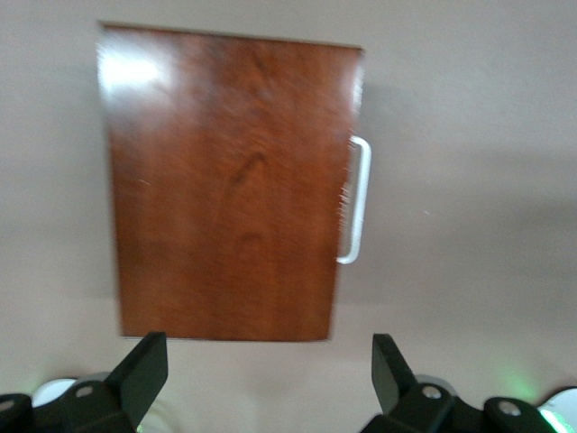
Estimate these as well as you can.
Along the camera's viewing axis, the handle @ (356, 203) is six hundred seventeen millimetres out.
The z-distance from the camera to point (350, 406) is seven hundred thirty-three millimetres.
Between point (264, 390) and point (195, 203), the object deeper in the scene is point (264, 390).
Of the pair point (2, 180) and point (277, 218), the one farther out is point (2, 180).
